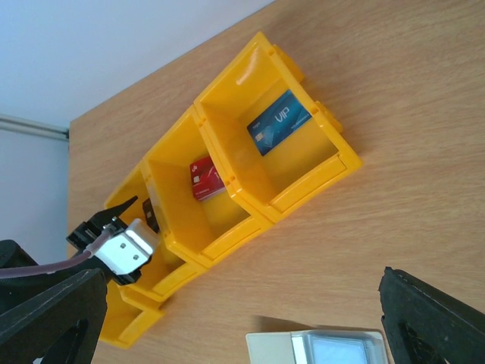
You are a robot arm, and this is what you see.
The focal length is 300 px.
If the robot pushed the red card @ <206, 179> sideways toward the blue card @ <279, 122>, would it push to the right or left, as seen by the camera?
Answer:
right
If the photo is rotated 90 degrees clockwise, which ends up farther left: the blue card @ <279, 122> or the red card @ <206, 179>?
Answer:
the red card
From the camera's view, which side of the red card @ <206, 179> should you push, right or left, to slide it away from the blue card @ <279, 122>?
Answer:
right
